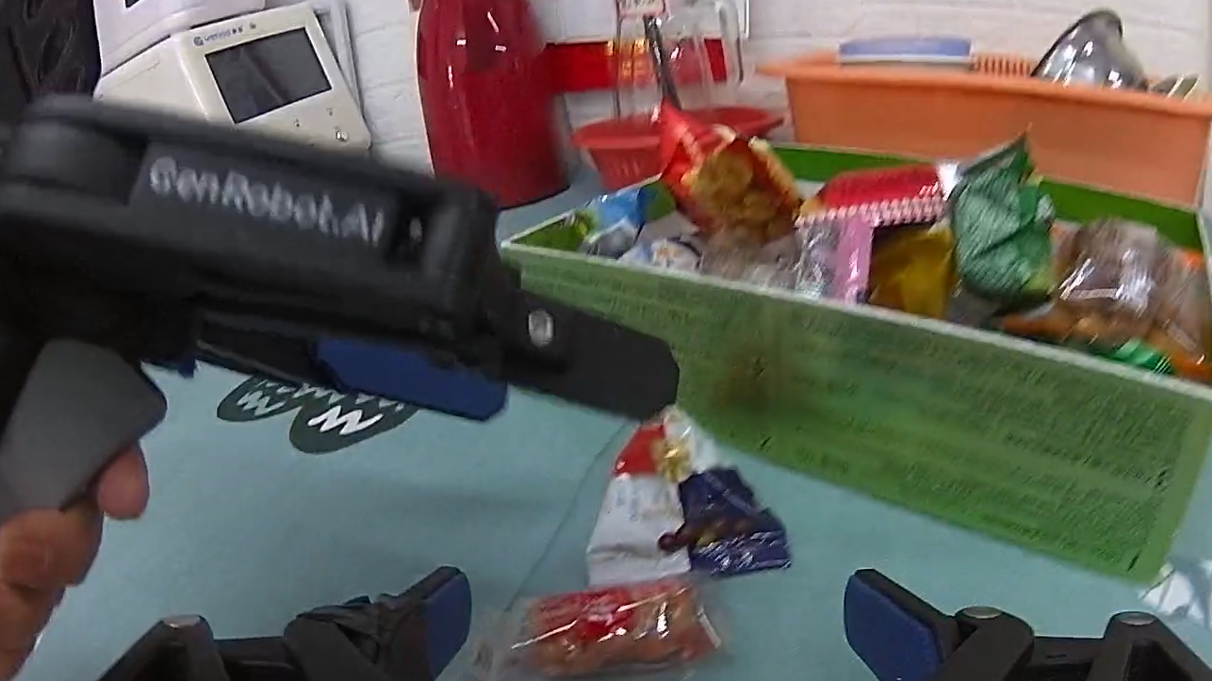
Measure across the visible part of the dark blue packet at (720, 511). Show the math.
True size ≈ 3.3 cm
Endpoints: (714, 468), (729, 574)
Size in pixels = √((729 - 714)² + (574 - 468)²) = 107 px
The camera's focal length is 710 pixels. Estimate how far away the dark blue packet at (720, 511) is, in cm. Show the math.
Depth = focal length · true size / size in pixels = 710 · 3.3 / 107 = 21.9 cm
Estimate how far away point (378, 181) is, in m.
0.080
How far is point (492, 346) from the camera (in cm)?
11.0
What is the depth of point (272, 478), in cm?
28.5
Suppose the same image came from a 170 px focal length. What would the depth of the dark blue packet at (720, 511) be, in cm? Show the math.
Depth = focal length · true size / size in pixels = 170 · 3.3 / 107 = 5.2 cm
